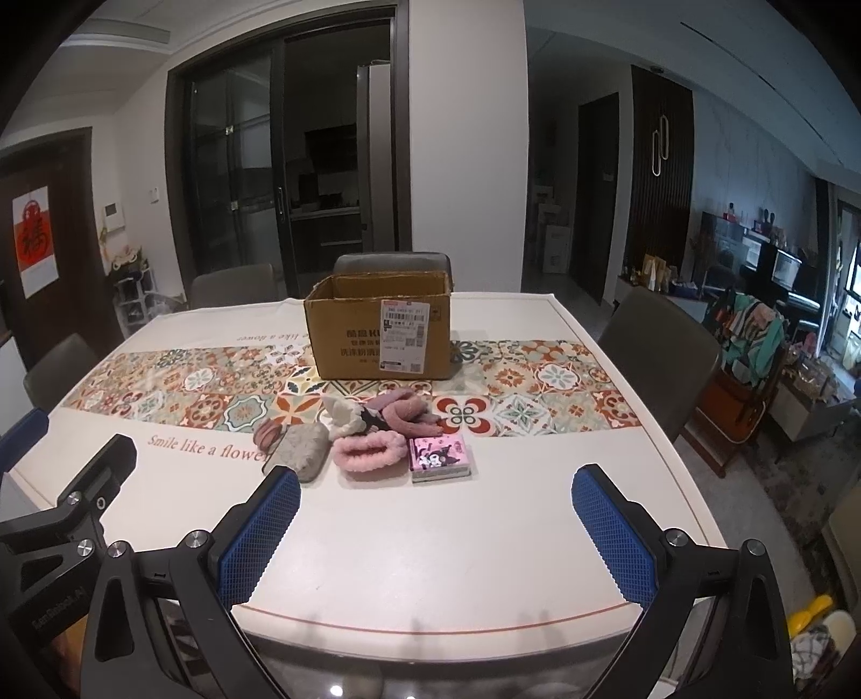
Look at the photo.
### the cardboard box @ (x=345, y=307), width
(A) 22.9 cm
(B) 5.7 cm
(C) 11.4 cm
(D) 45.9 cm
A

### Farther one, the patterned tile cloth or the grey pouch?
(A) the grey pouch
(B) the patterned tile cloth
B

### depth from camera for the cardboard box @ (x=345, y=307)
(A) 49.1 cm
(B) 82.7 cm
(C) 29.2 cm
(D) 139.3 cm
A

